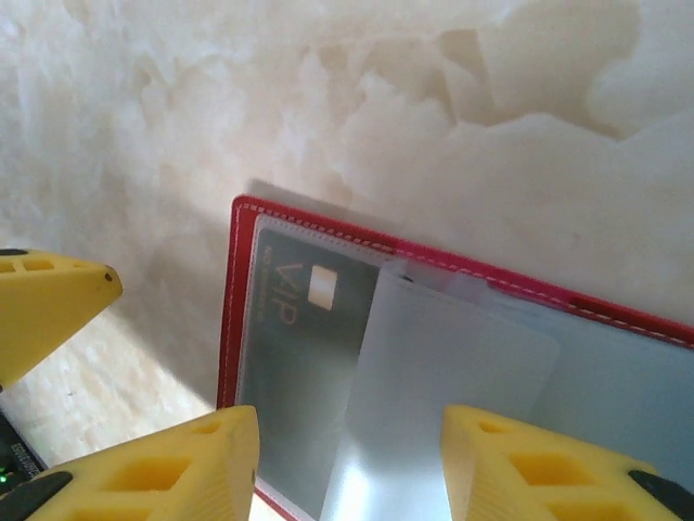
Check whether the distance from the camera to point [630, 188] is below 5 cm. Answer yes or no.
No

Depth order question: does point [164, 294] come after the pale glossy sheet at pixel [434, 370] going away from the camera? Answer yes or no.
Yes

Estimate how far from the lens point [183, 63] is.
Approx. 15.5 cm

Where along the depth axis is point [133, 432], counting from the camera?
Approx. 21.3 cm

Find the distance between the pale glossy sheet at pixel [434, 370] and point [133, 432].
Approx. 18.4 cm

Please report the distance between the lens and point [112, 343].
Approx. 21.5 cm

